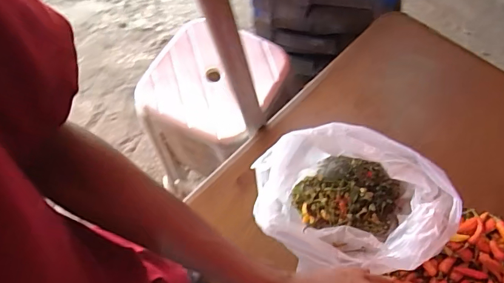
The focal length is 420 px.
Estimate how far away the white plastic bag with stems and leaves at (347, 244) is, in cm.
59.4
